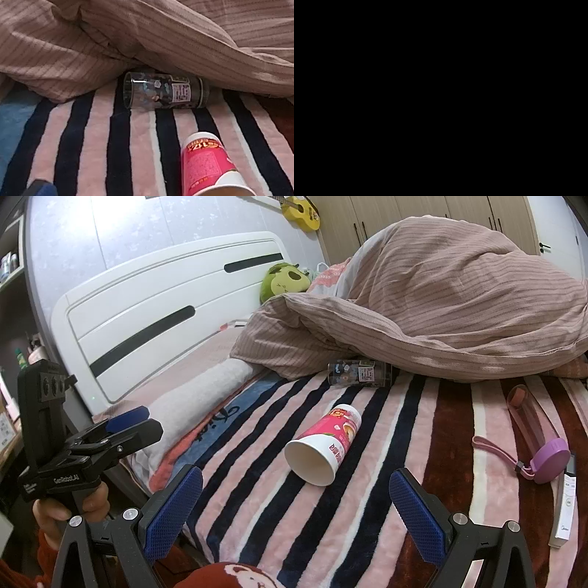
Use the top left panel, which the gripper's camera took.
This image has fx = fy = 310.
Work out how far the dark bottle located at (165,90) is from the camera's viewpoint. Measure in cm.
Close to 51.5 cm.
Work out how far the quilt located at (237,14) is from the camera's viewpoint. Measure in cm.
Close to 58.1 cm.
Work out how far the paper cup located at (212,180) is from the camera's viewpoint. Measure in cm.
Close to 29.4 cm.
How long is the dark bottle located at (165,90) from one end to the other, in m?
It comes to about 0.154 m.
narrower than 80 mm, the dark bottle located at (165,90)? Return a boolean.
true
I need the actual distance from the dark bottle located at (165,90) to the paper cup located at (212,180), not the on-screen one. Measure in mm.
It's about 247 mm.
